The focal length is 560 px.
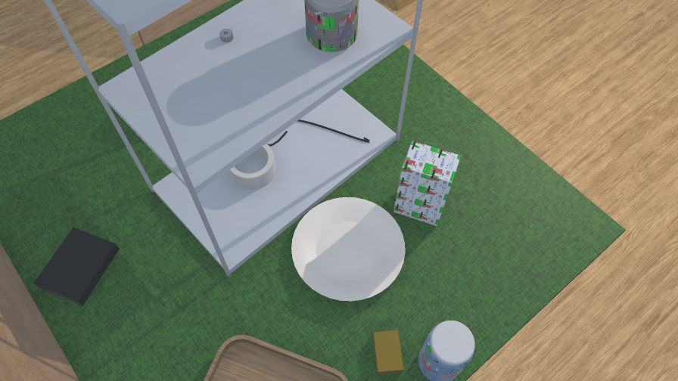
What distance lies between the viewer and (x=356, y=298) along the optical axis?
106.1 cm

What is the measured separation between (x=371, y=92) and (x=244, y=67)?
1.540 ft

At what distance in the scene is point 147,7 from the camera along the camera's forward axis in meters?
0.558

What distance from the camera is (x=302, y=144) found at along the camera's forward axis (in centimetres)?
124.6

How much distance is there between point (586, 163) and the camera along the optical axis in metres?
2.324

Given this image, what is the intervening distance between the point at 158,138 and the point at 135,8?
33.2 centimetres

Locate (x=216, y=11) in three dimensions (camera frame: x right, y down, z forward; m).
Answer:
(-0.325, -0.473, 1.479)

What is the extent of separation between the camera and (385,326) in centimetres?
105.6

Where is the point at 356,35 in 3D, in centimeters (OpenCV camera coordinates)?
(3.1, -26.7, 96.4)

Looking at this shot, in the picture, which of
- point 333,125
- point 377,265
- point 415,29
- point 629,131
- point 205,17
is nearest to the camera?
point 415,29

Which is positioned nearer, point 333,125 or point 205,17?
point 333,125

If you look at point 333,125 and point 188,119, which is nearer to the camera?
point 188,119

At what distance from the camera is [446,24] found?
2728 mm

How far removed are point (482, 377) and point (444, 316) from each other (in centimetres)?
95.1

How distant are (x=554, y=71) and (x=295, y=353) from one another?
2.068m

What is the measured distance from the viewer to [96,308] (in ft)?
3.509

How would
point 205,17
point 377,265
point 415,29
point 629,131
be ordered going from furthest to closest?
point 629,131
point 205,17
point 377,265
point 415,29

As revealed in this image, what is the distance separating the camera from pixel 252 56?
952 mm

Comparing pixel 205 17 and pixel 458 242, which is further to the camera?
pixel 205 17

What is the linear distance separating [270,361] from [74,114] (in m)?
0.750

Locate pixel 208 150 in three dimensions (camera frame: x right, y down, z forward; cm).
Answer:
(-19.9, -6.1, 85.4)

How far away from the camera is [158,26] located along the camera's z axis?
8.085ft

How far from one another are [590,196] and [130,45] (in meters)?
2.084
